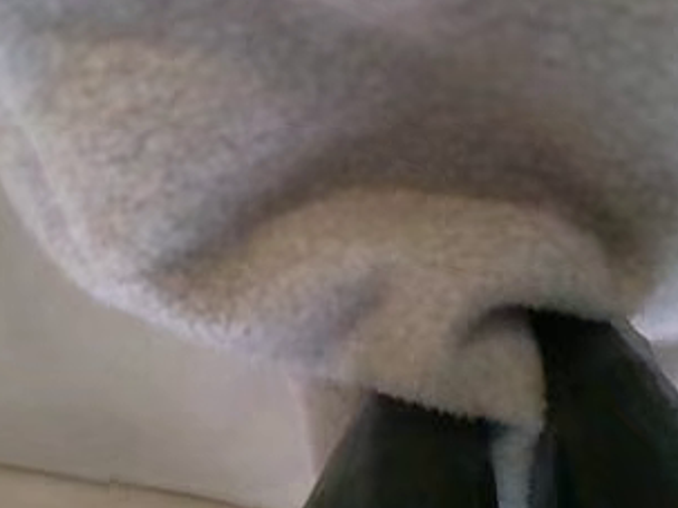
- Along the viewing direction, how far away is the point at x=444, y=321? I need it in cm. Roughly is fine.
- 7 cm or so.
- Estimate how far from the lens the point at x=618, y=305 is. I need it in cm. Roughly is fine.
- 7 cm from the camera.
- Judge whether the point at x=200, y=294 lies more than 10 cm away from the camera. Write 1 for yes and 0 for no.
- 0
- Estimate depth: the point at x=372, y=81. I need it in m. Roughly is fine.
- 0.07 m.
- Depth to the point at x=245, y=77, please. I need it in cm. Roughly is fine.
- I'd say 6 cm.
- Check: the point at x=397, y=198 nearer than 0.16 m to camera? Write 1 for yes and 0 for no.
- 1
